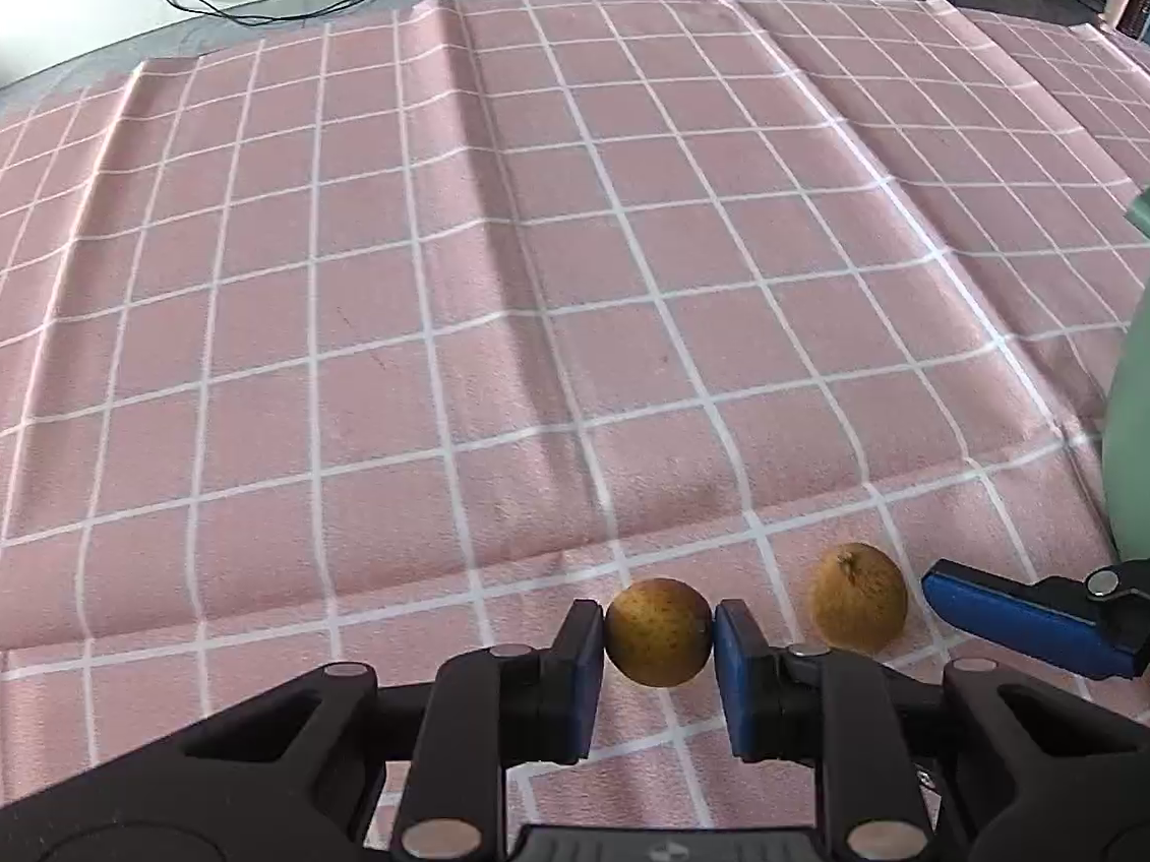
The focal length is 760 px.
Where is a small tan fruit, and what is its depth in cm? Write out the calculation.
Pixel: (660, 642)
Edges: (658, 578), (658, 686)
Apparent size = 686 - 578 = 108 px
Real size ≈ 2.1 cm
Distance = focal length × real size / apparent size = 760 × 2.1 / 108 = 14.8 cm
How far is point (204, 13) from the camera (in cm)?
112.2
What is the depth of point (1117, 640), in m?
0.129
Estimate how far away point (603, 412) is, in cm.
22.3
